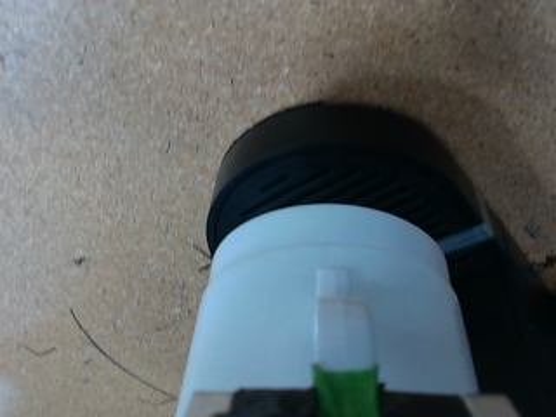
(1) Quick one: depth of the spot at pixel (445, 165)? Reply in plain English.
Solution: In camera coordinates, the spot at pixel (445, 165) has a depth of 21.4 centimetres.
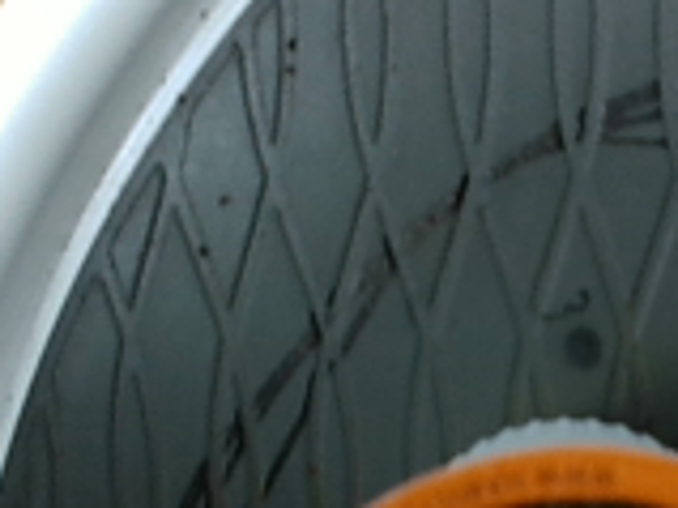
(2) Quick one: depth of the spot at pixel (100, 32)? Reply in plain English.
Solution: In camera coordinates, the spot at pixel (100, 32) has a depth of 12.4 centimetres.
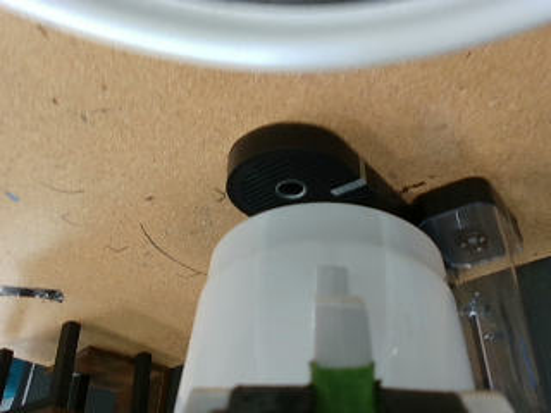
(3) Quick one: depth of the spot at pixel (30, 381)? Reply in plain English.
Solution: In camera coordinates, the spot at pixel (30, 381) has a depth of 115.5 centimetres.
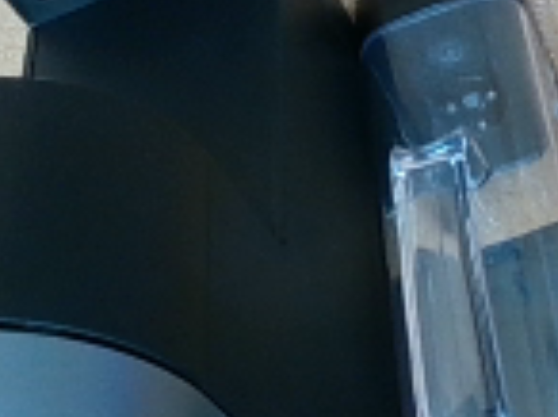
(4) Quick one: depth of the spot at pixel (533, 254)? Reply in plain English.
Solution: In camera coordinates, the spot at pixel (533, 254) has a depth of 41.7 centimetres.
